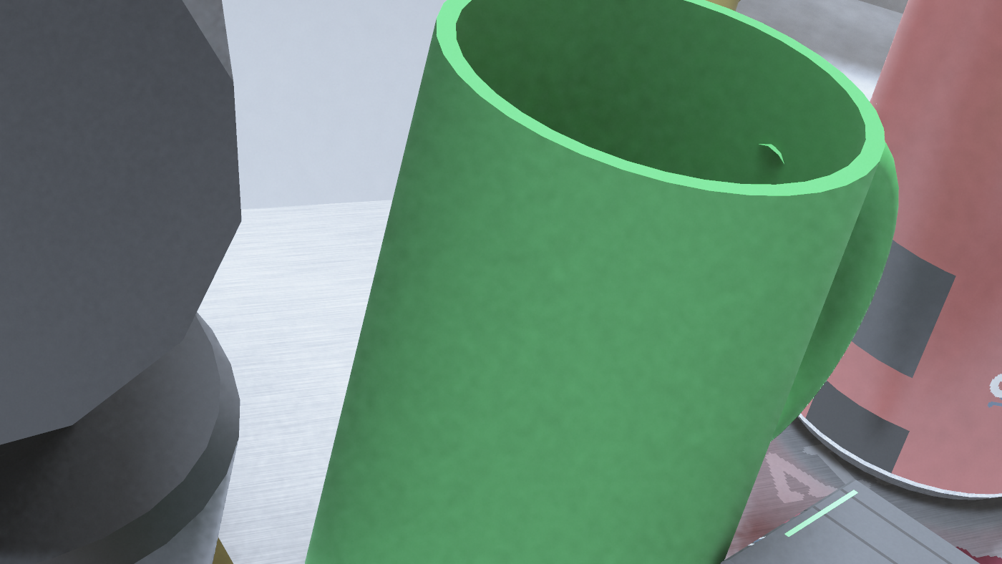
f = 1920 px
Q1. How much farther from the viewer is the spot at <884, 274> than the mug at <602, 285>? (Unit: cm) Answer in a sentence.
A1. The depth gap between the mug at <602, 285> and the farther spot at <884, 274> is 12.0 cm.

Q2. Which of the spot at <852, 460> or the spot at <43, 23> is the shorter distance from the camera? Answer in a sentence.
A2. The nearer to the camera, of the spot at <852, 460> and the spot at <43, 23>, is the spot at <43, 23>.

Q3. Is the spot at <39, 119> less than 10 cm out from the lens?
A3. no

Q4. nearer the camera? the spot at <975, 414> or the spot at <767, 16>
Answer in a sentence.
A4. Of the spot at <975, 414> and the spot at <767, 16>, the one in front from the camera's view is the spot at <975, 414>.

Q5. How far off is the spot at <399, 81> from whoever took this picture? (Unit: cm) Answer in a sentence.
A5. The spot at <399, 81> lies at roughly 206.7 cm from the camera.

